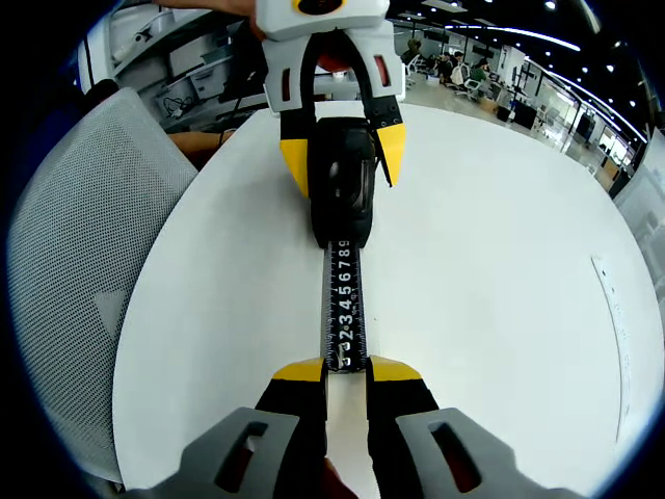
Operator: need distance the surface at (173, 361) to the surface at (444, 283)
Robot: ~22.0 centimetres
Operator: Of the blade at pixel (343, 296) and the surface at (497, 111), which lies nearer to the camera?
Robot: The blade at pixel (343, 296)
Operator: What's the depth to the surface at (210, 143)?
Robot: ~64.6 centimetres
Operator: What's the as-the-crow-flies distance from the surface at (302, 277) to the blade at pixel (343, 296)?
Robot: ~3.9 centimetres
